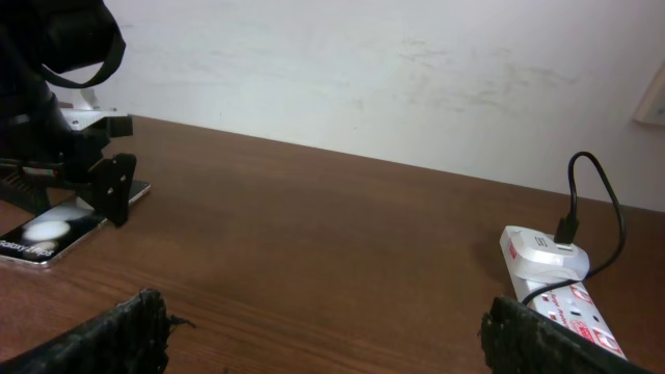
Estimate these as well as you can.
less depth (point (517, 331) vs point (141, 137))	point (517, 331)
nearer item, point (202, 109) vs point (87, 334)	point (87, 334)
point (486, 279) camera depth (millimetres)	366
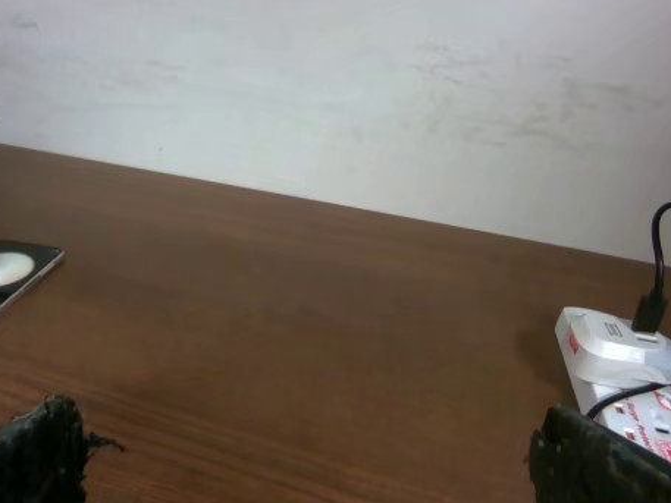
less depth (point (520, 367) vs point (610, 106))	point (520, 367)
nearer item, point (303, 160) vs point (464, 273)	point (464, 273)
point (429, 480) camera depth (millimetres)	284
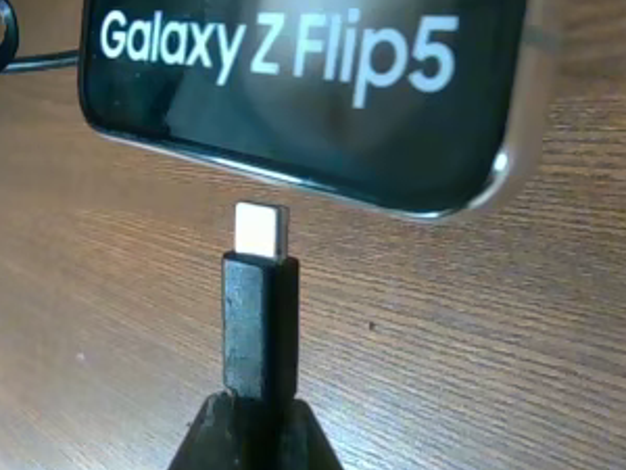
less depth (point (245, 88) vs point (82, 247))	point (245, 88)
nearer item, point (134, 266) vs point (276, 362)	point (276, 362)
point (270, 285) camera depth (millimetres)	87
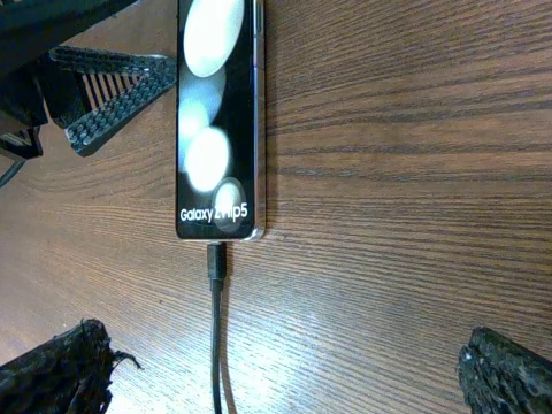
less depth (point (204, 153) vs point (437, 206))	point (437, 206)
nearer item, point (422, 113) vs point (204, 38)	point (422, 113)
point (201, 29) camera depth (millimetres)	211
